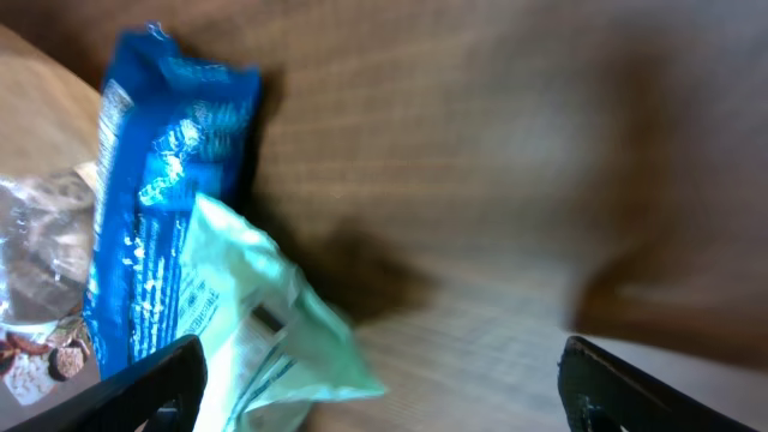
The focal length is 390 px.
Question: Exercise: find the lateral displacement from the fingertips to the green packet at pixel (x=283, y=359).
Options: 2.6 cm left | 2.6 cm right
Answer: 2.6 cm left

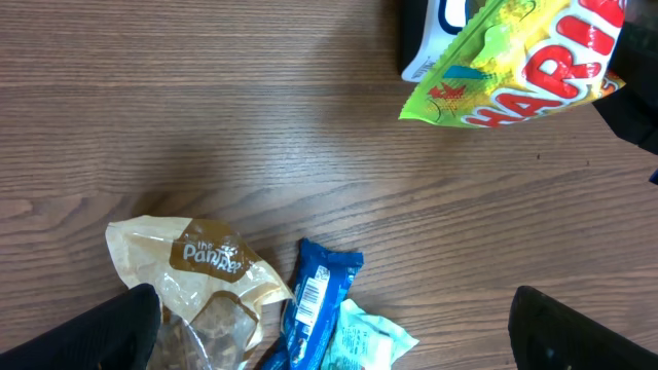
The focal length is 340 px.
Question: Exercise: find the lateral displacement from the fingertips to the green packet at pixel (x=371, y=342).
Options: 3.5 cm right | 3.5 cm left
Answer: 3.5 cm right

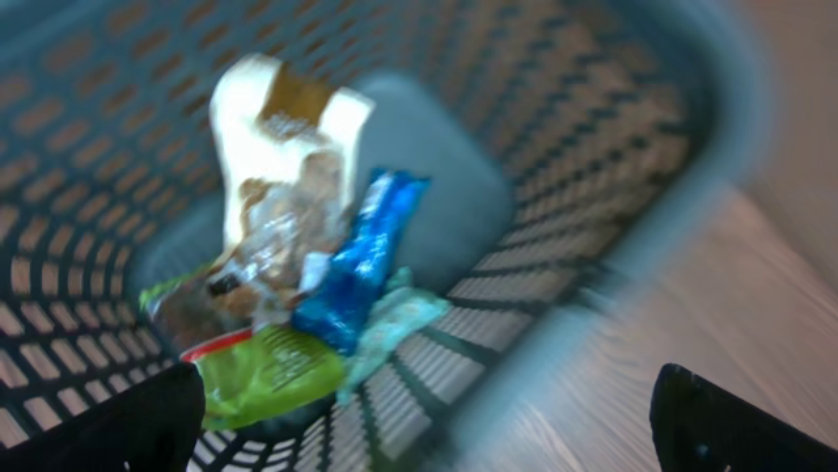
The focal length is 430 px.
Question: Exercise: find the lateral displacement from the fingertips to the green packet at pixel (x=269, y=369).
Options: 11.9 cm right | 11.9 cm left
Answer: 11.9 cm left

